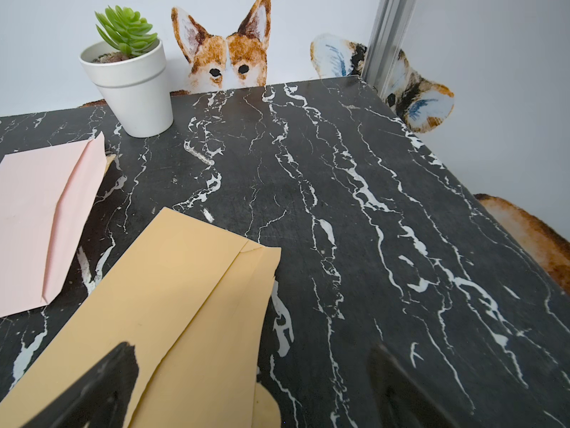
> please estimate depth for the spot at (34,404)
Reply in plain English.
12.6 centimetres.
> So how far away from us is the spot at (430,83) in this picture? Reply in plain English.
36.1 centimetres.
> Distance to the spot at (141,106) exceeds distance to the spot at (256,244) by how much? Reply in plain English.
Roughly 6.0 centimetres.
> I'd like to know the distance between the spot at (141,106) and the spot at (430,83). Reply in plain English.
It comes to 38.2 centimetres.
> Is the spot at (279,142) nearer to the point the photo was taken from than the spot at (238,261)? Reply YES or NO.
NO
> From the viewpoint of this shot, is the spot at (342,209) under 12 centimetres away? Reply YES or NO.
NO
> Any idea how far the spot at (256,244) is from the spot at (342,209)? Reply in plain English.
Best guess: 9.0 centimetres.
